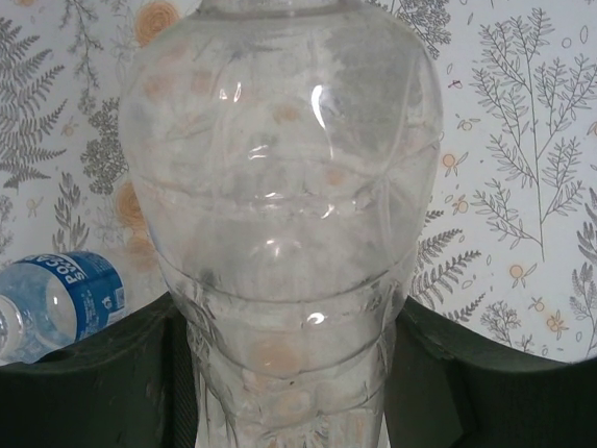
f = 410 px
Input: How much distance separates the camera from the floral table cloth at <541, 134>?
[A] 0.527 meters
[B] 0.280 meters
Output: B
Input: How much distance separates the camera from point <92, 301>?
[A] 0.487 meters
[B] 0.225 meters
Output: B
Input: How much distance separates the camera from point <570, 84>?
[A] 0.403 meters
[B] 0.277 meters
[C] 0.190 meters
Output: B
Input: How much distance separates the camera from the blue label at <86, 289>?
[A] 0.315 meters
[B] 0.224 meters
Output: B
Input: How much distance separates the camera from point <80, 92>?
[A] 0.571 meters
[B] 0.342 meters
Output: B
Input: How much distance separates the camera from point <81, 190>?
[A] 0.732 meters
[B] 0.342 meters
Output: B
